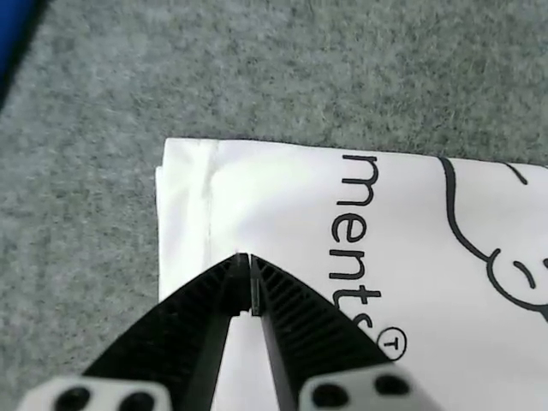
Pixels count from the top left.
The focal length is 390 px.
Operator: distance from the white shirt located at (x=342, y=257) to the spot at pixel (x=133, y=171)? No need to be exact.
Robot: 91mm
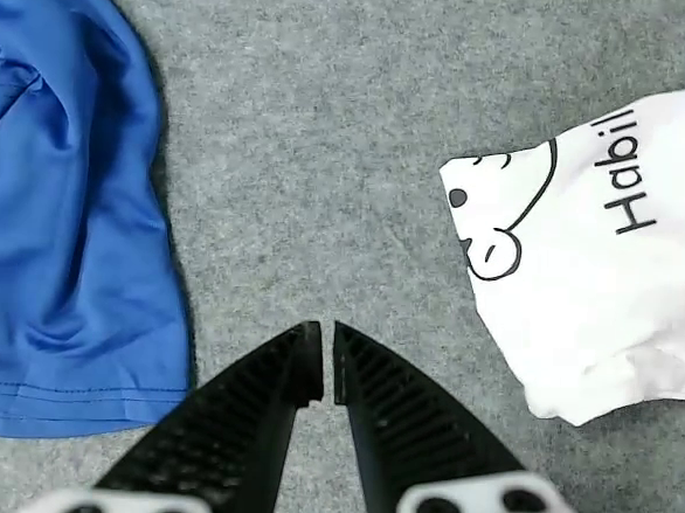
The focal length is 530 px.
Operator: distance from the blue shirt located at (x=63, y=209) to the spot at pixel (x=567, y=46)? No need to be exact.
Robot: 276mm
